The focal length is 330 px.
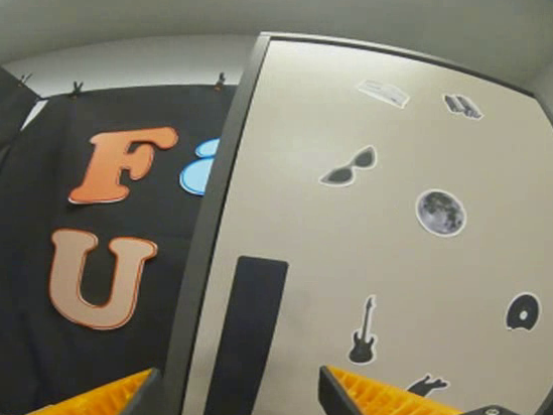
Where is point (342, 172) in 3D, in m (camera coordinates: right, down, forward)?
(0.054, -0.033, 0.255)

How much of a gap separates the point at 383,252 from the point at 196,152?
0.695m

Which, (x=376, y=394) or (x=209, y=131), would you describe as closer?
(x=376, y=394)

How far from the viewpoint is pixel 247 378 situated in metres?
0.192

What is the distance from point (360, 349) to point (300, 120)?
217mm

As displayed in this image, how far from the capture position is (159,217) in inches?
30.22

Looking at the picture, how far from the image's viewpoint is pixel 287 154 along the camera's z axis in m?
0.260

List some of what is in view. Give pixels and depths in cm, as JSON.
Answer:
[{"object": "shut cabinet door", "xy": [400, 281], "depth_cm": 22.3}, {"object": "upright handle", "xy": [246, 339], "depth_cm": 20.2}]

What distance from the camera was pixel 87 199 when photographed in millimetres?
779

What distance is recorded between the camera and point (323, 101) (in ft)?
0.938

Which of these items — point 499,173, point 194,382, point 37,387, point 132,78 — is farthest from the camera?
point 132,78

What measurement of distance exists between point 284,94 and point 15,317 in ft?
3.328

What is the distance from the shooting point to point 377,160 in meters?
0.261

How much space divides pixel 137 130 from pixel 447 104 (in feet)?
2.704

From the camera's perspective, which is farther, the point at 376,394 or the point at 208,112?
the point at 208,112

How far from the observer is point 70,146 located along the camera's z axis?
0.839 meters

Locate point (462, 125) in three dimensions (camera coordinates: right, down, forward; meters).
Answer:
(0.194, -0.102, 0.282)

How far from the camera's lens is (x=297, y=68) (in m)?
0.305
